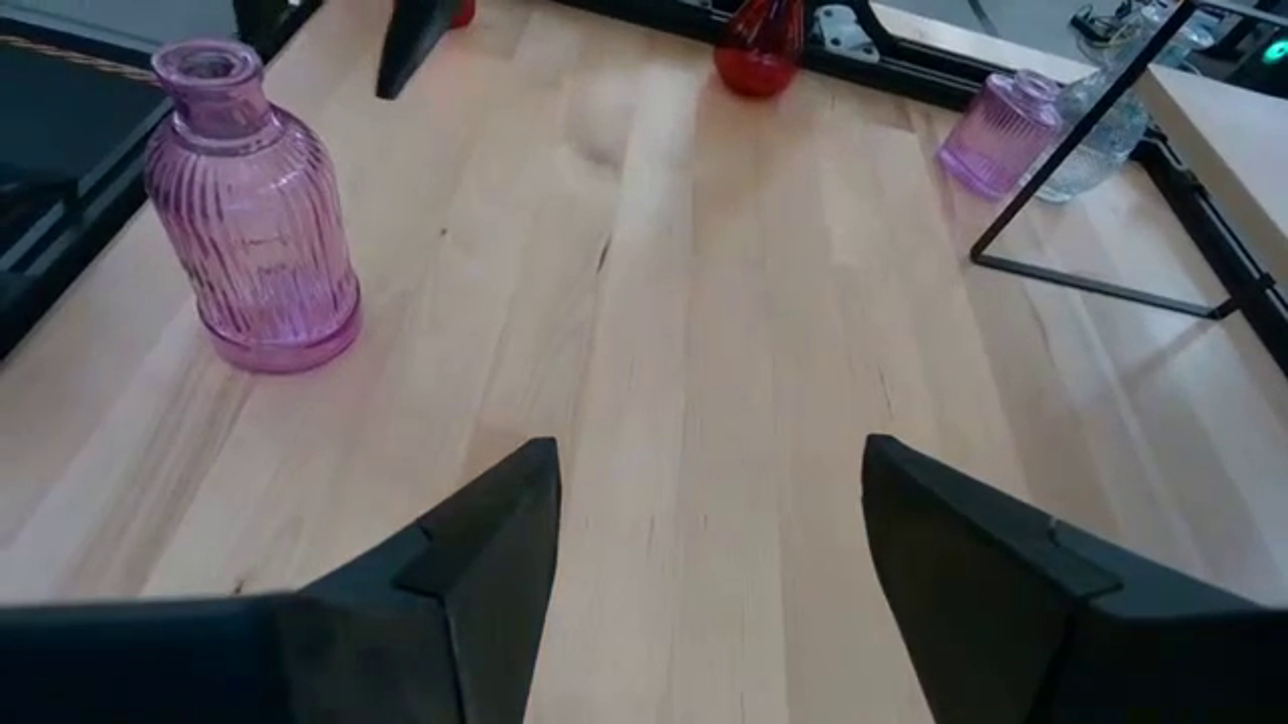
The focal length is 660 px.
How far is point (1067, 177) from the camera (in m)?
0.50
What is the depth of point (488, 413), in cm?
29.4
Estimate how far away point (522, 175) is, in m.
0.40
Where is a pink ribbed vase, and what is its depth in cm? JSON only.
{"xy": [238, 171], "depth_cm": 21.8}
